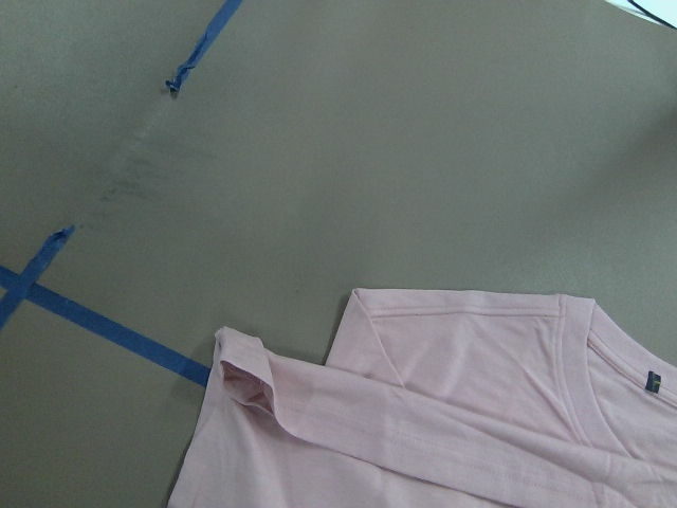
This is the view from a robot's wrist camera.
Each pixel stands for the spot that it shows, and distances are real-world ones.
### Quick check: how far is the spot at (308, 233) from the spot at (307, 391)?
about 94mm

### Straight-line distance, the spot at (114, 159) to the spot at (47, 318)?
about 101mm

### Tell me whether the spot at (114, 159) is closer to the camera than the spot at (606, 146). Return a boolean.
true

### need distance the spot at (606, 146) to the spot at (398, 35)
about 171mm

### Could you check which is nearer to the camera, the spot at (359, 46) or the spot at (47, 318)?
the spot at (47, 318)

### The spot at (308, 233) closer than the spot at (398, 35)? Return a boolean.
true

### Estimate the distance from the camera to the spot at (307, 391).
about 270mm

